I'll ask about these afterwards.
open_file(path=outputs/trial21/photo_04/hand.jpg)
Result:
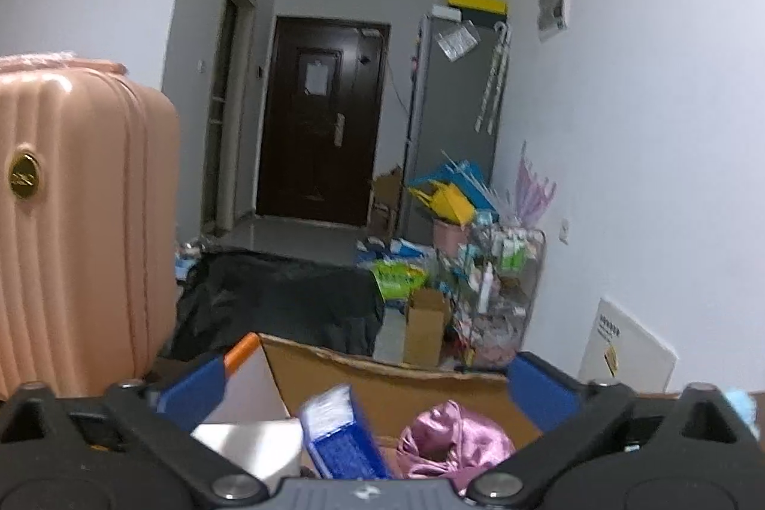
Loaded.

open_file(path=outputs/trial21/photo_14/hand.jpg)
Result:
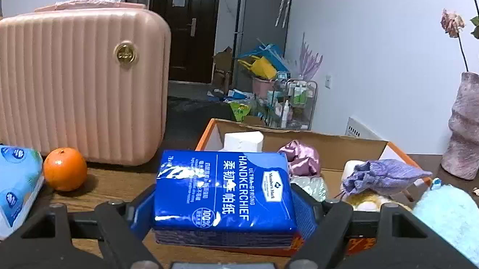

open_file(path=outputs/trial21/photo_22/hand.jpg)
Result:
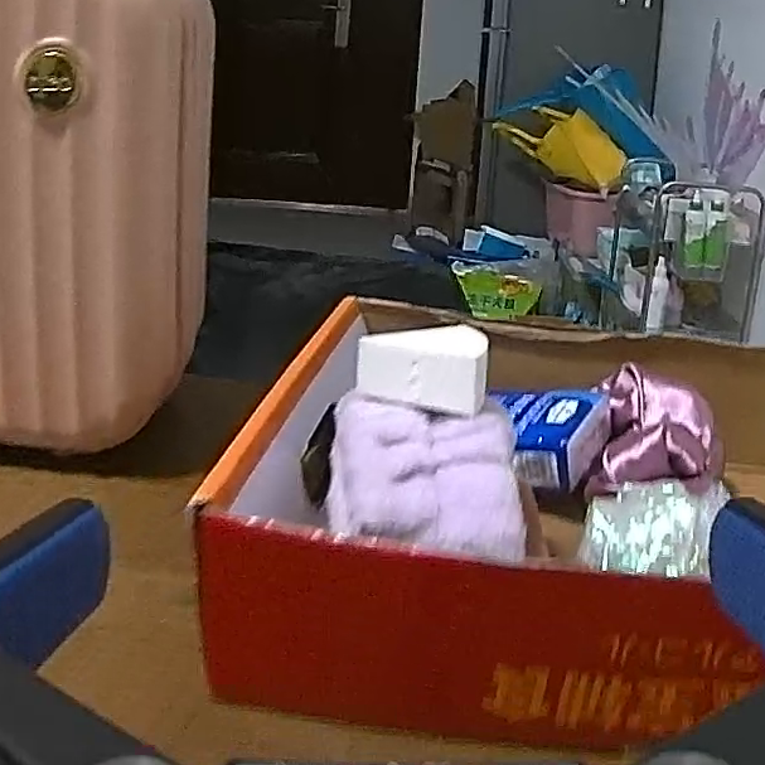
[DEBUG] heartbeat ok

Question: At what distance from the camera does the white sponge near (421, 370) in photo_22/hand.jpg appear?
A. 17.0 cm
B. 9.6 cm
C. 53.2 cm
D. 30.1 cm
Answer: D

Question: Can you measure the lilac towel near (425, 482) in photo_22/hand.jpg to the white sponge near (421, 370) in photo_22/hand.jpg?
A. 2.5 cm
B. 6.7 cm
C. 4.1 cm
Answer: C

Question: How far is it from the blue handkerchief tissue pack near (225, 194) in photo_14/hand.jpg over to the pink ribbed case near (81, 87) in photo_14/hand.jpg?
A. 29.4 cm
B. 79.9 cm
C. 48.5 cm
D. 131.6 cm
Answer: A

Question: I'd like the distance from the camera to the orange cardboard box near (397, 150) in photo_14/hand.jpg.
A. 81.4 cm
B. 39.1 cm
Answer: B

